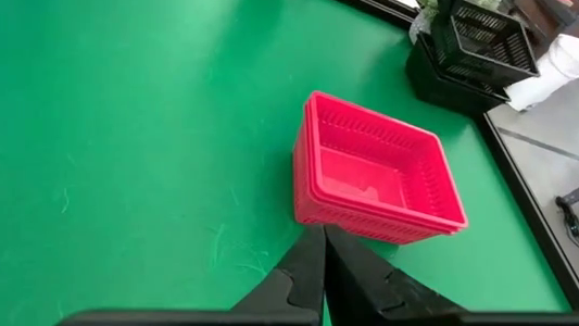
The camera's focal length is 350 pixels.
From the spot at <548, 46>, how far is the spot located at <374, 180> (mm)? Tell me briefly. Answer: 3357 millimetres or so.
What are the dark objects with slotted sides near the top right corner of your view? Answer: Black plastic baskets
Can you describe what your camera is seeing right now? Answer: I see a stack of bright pink plastic baskets on a green surface, with black baskets near the top right and my dark gripper at the bottom edge.
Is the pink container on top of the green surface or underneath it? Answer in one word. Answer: On
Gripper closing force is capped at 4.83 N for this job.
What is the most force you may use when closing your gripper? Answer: 4.83 N
